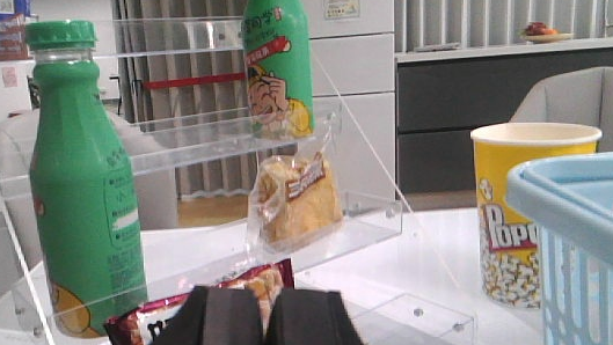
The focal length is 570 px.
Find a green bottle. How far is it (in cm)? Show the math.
Pixel: (82, 180)
Edge pixels: (31, 185), (131, 170)
Span in pixels = √((131 − 31)² + (185 − 170)²) = 101 px
Physical span ≈ 6.2 cm
Distance = focal length × physical span / span in pixels = 570 × 6.2 / 101 = 35.0 cm
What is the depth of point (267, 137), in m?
0.545
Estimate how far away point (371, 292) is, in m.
0.665
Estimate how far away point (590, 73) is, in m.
1.748
